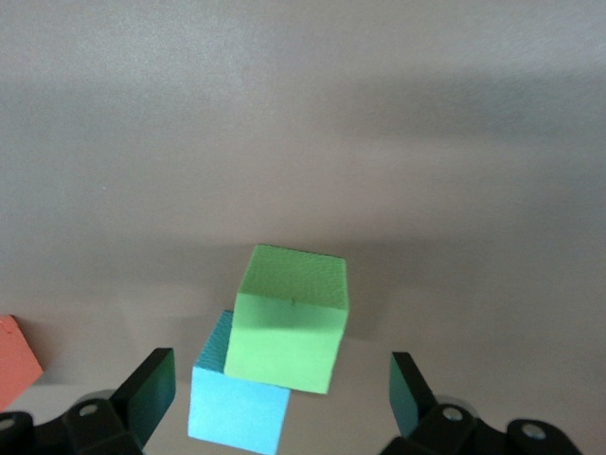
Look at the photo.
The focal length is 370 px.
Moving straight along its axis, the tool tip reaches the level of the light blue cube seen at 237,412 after 6 centimetres.
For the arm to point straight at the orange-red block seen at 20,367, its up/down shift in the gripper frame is 6 centimetres down.
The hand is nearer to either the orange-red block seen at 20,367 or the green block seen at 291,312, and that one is the green block.
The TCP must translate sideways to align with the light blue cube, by 3 centimetres to the left.
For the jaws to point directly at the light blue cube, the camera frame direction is down.
